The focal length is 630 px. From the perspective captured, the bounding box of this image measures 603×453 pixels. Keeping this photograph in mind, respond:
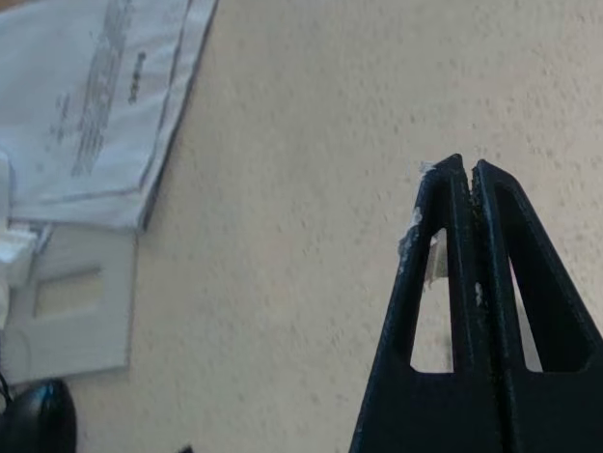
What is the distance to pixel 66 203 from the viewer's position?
0.548 meters

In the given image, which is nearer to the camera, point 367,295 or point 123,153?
point 367,295

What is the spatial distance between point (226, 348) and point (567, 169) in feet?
0.794

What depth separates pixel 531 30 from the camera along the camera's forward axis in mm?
363

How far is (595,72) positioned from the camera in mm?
333

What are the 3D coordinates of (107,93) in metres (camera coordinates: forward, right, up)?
(0.567, -0.161, 0.115)

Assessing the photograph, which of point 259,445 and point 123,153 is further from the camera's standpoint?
point 123,153

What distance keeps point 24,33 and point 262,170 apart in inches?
14.58

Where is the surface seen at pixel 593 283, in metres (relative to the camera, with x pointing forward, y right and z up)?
(0.303, 0.151, -0.030)

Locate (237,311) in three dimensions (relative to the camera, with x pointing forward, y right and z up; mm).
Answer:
(425, -39, -55)

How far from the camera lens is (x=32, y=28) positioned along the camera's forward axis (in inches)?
26.46

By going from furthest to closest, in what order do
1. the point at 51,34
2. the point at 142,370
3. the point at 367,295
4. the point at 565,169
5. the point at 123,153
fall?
the point at 51,34 > the point at 123,153 > the point at 142,370 > the point at 367,295 > the point at 565,169

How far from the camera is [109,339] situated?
1.573 ft

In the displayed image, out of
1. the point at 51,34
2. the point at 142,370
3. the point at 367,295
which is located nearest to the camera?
the point at 367,295

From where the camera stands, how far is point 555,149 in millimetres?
335

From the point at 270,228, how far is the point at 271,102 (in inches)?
3.82

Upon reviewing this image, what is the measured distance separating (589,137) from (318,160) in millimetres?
177

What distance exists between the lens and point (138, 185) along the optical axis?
502mm

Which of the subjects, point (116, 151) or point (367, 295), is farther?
point (116, 151)

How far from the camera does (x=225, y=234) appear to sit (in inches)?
17.72

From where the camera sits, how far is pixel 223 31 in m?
0.515

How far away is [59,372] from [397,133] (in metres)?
0.305

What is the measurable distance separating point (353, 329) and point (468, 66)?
0.179m
